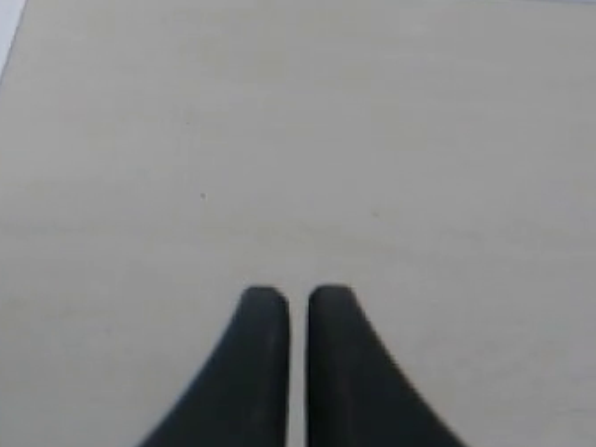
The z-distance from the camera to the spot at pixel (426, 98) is 58.7 centimetres.
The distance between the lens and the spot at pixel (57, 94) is 55.4 centimetres.
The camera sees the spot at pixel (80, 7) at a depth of 60.9 centimetres.
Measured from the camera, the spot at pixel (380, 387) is 9.1 centimetres away.
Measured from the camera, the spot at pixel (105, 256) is 48.1 centimetres away.
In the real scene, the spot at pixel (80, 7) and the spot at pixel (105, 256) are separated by 21.8 centimetres, point to point.
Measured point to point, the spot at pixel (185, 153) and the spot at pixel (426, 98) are 17.0 centimetres apart.
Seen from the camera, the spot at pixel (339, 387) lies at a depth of 9.1 centimetres.
